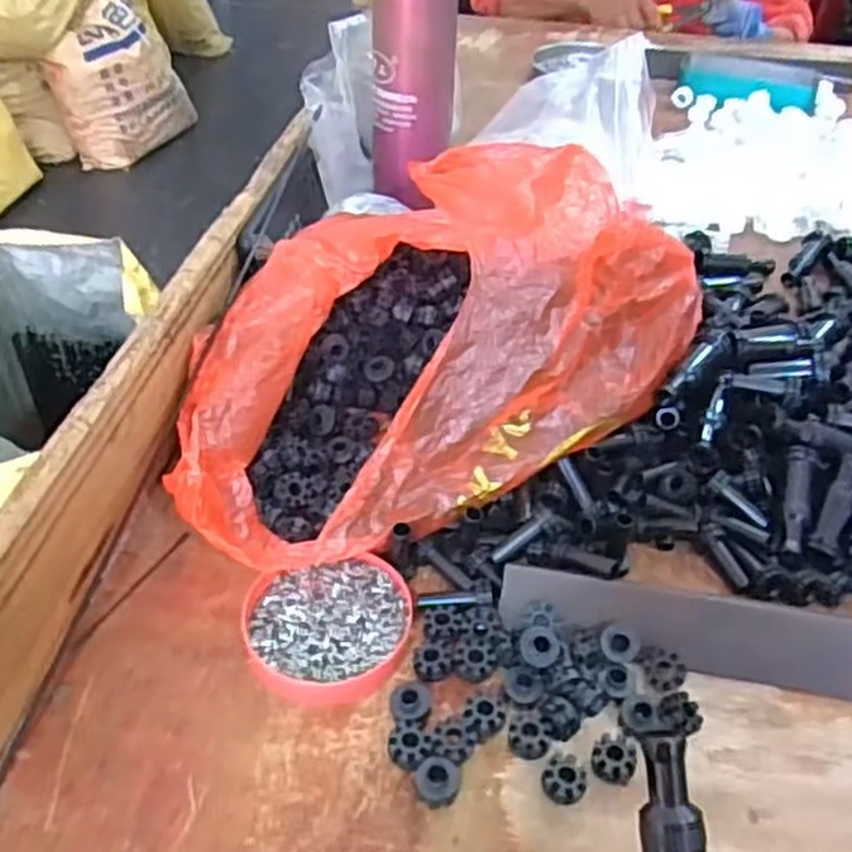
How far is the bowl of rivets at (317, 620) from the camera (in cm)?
42.2
